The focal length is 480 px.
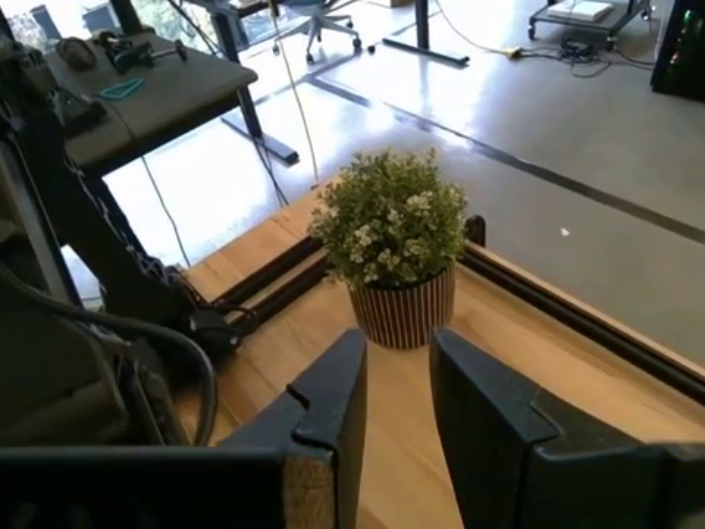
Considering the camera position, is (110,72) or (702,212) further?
(702,212)

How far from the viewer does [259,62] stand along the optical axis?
3.814 meters

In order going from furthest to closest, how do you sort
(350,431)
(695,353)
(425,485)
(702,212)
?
(702,212)
(695,353)
(425,485)
(350,431)

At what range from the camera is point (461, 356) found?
8.7 cm

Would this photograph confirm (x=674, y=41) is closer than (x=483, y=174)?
No

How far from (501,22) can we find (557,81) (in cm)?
101.9

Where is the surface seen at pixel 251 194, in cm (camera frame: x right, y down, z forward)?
(-53.5, -37.2, 253.4)

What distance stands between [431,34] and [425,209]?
3.714m

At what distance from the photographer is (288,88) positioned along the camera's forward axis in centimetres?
342.7

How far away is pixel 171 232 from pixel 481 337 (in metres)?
2.113

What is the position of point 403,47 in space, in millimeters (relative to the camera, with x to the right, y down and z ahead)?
(388, -1662, 3631)

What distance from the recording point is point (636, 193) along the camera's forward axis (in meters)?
2.066

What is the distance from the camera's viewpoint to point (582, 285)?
175.0 centimetres

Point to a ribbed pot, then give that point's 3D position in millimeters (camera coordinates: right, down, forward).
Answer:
(404, 310), at (59, 52, 537)

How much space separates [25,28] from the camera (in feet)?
4.304

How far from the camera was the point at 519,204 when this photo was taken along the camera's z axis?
2136 mm

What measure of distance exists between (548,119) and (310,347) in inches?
96.92

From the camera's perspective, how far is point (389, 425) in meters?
0.530
